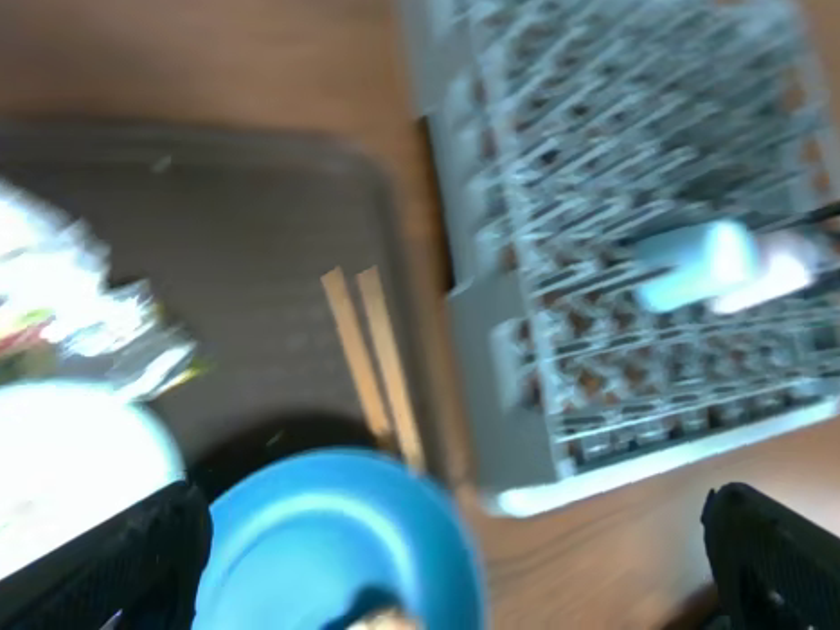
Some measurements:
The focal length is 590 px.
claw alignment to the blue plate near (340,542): 7.9 centimetres to the left; 23.0 centimetres down
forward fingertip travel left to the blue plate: 20.0 centimetres
